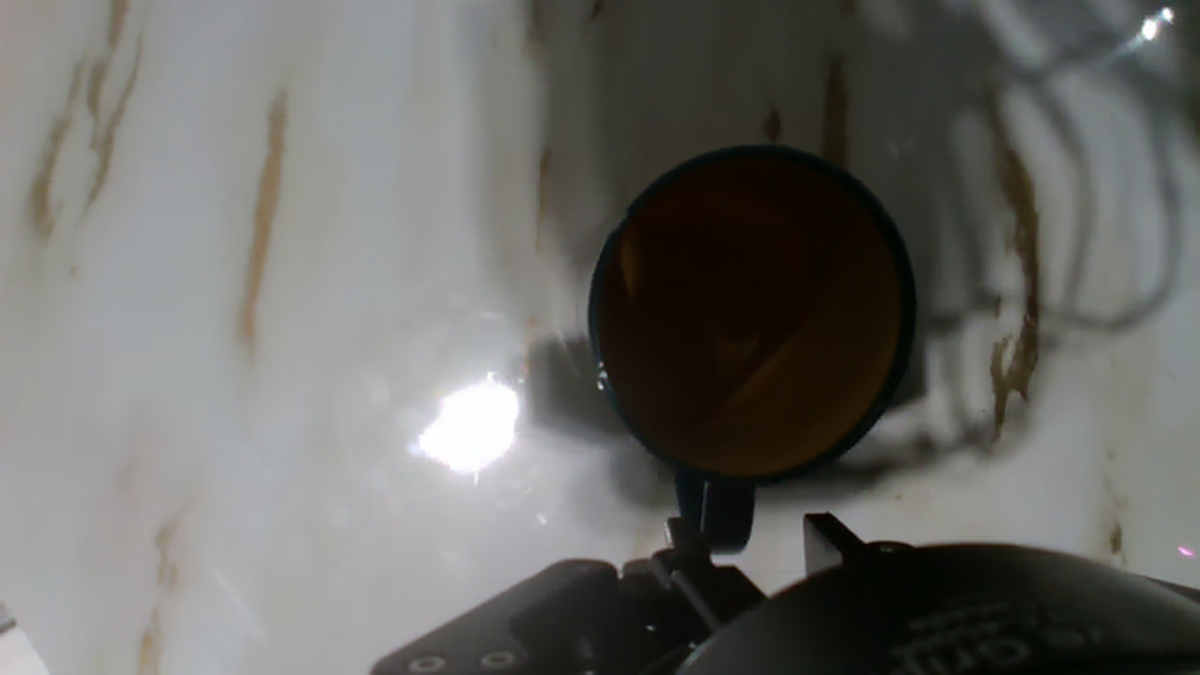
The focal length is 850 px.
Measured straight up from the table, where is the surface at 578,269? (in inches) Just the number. 0.0
